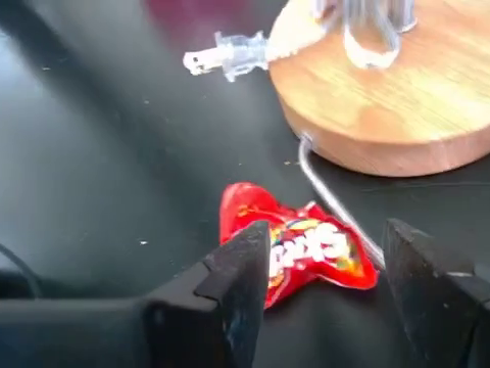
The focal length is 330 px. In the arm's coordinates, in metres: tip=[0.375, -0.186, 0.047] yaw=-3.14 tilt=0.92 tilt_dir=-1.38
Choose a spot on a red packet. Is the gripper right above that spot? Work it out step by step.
Red packet: at (296, 250)
Where the gripper would land: (337, 261)
Error right in the picture ~ -0.016 m
Error up in the picture ~ 0.006 m
Picture right, in the arm's axes = (cos(yaw), sin(yaw)) = (cos(-3.14), sin(-3.14)) = (-1.000, -0.002)
Picture up, in the arm's axes = (-sin(yaw), cos(yaw)) = (0.002, -1.000)
Move = error right * picture right + error up * picture up = -0.016 * (-1.000, -0.002) + 0.006 * (0.002, -1.000) = (0.016, -0.006) m
Goal = tip + move = (0.375, -0.186) + (0.016, -0.006) = (0.391, -0.192) m
Distance to move = sqrt(0.016**2 + (-0.006)**2) = 0.017 m
Lined up (within 0.02 m)? 0.017 < 0.02, so yes
